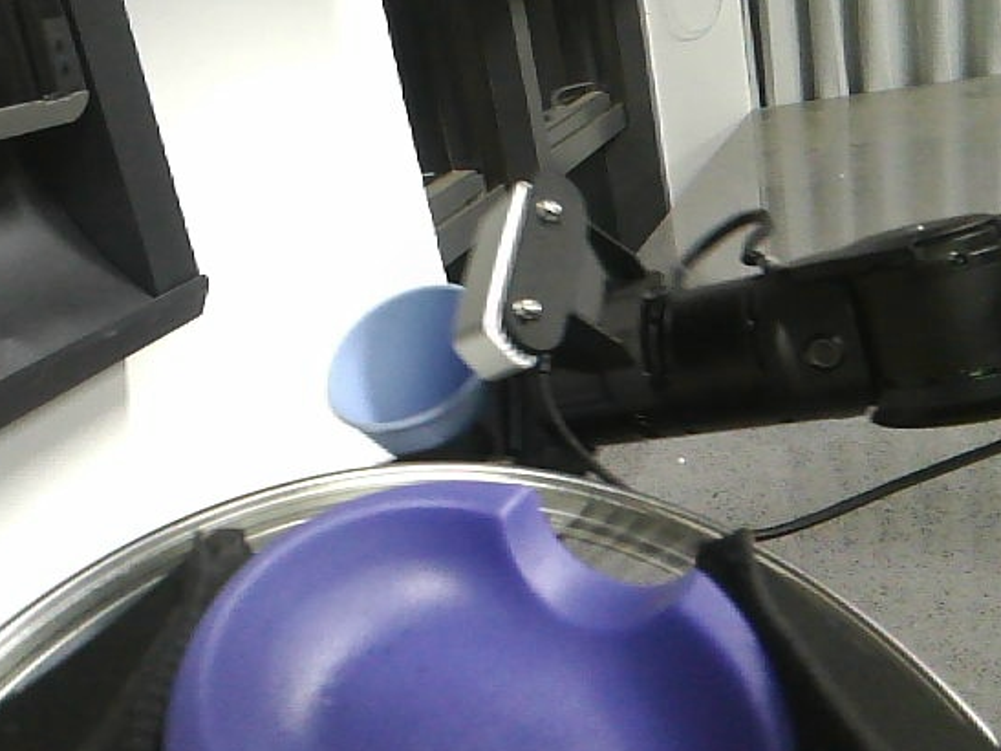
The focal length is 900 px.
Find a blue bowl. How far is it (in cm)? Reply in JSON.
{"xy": [414, 660], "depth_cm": 10.5}
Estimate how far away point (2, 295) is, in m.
0.427
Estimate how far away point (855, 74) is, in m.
2.430
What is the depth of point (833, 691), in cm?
8.8
